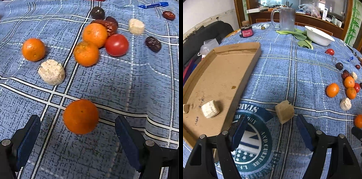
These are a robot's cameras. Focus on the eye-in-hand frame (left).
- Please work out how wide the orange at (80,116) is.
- 3.4 cm
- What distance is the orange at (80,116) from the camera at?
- 10.9 cm
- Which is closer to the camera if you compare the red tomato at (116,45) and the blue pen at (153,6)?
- the red tomato
